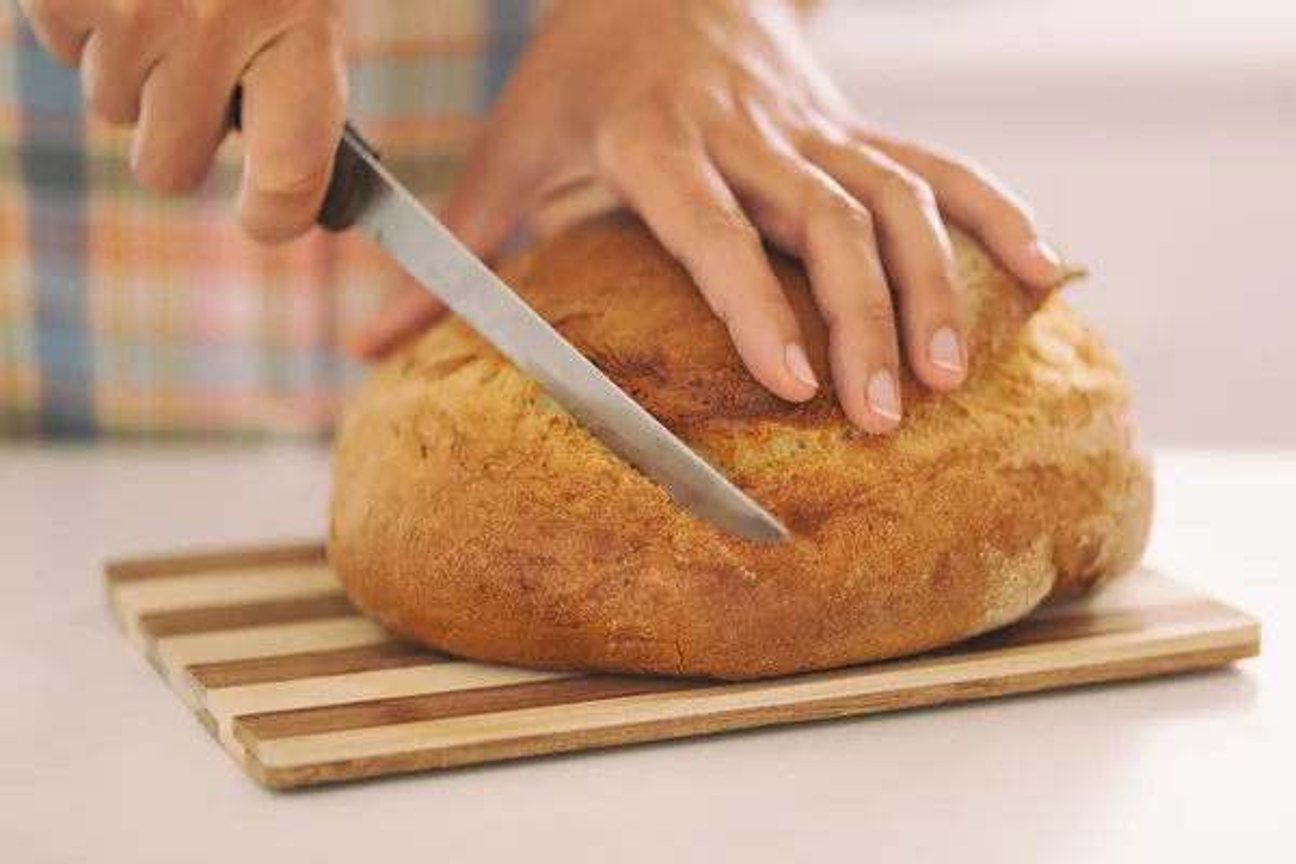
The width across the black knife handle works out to 27 millimeters.
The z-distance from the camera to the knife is 730 millimeters.
